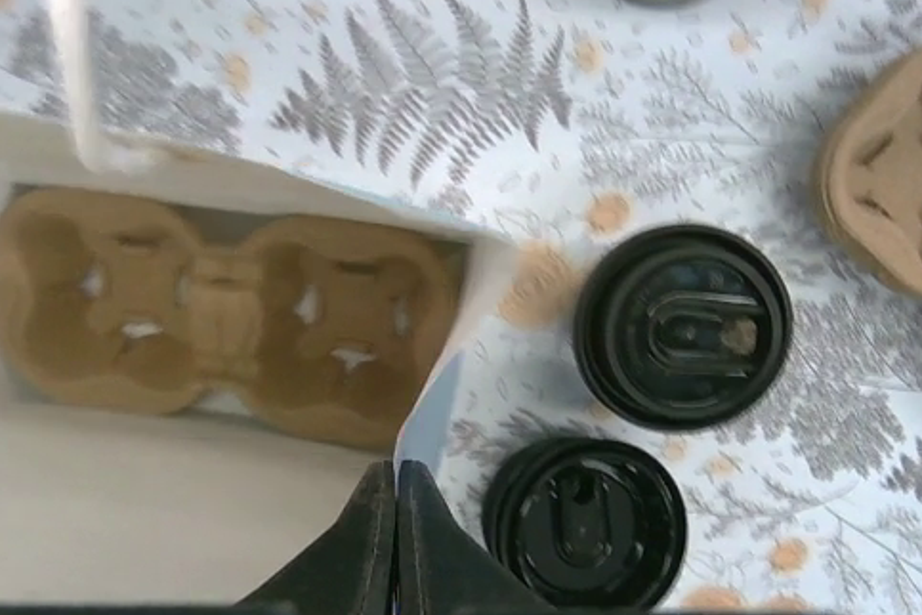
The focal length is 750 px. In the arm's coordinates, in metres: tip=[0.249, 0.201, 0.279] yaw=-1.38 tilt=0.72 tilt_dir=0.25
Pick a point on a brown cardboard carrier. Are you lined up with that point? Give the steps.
Brown cardboard carrier: at (915, 170)
Where the gripper would land if it went straight down: (431, 342)
Offset right in the image: about 0.239 m
Offset up in the image: about 0.090 m
Image right, in the arm's axes = (cos(yaw), sin(yaw)) = (cos(-1.38), sin(-1.38)) = (0.190, -0.982)
Image up, in the arm's axes = (-sin(yaw), cos(yaw)) = (0.982, 0.190)
Move = offset right * image right + offset up * image up = 0.239 * (0.190, -0.982) + 0.090 * (0.982, 0.190) = (0.134, -0.218) m
New position = tip + move = (0.249, 0.201) + (0.134, -0.218) = (0.383, -0.017) m
Length of the move = sqrt(0.134^2 + (-0.218)^2) = 0.256 m
Lined up (within 0.02 m)? 0.256 >= 0.02, so no
